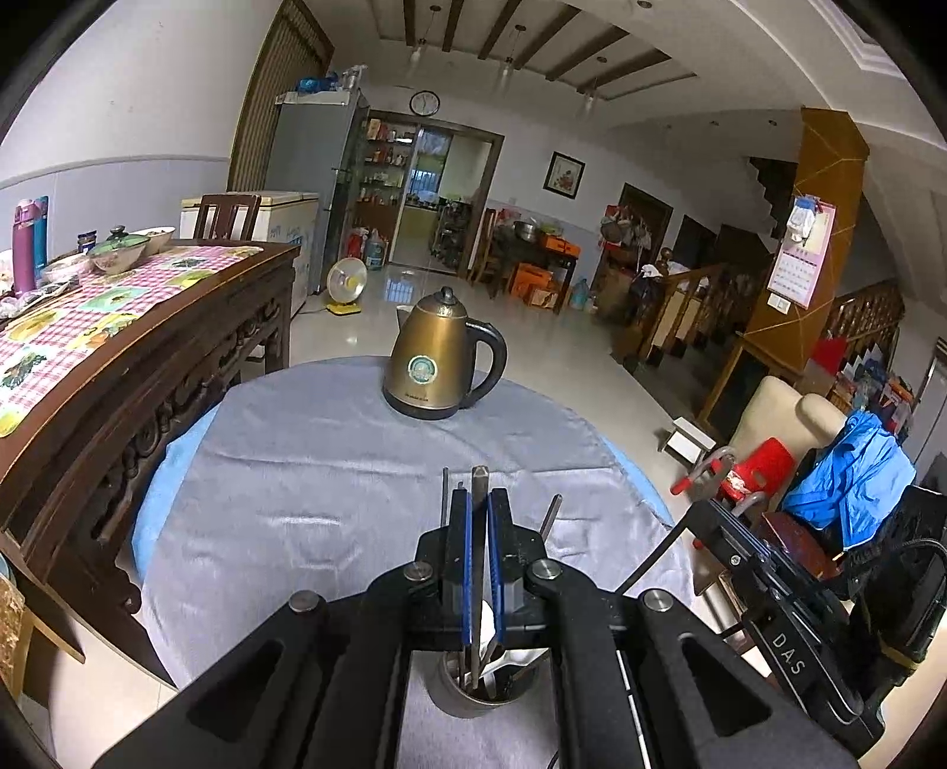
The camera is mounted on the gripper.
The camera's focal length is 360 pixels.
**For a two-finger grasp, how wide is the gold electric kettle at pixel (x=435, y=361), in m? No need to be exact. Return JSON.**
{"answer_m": 0.21}

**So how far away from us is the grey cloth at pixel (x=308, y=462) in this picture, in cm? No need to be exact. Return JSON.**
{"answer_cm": 50}

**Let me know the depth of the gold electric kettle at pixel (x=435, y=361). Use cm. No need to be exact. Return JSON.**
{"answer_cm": 63}

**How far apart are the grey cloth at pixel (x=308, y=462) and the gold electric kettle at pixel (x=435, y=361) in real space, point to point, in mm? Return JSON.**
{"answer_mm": 273}

